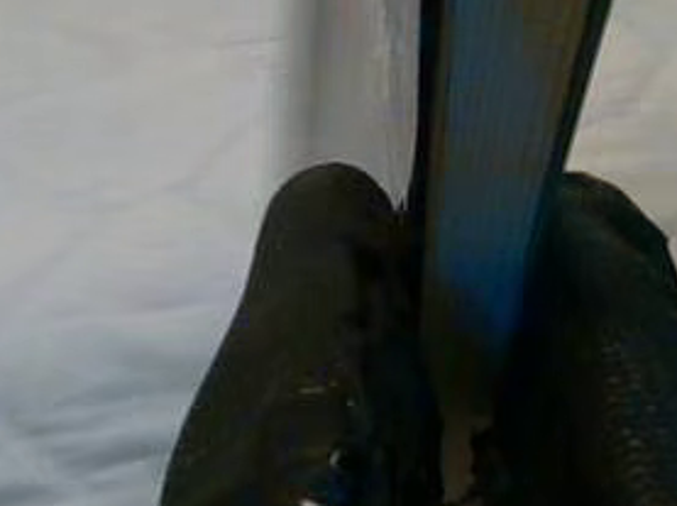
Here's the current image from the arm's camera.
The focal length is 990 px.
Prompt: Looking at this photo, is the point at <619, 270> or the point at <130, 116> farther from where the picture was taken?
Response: the point at <130, 116>

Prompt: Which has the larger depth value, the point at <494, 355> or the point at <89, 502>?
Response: the point at <89, 502>

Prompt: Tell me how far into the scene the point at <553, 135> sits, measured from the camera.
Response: 64 millimetres

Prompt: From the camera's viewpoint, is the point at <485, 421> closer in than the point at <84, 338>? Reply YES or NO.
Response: YES

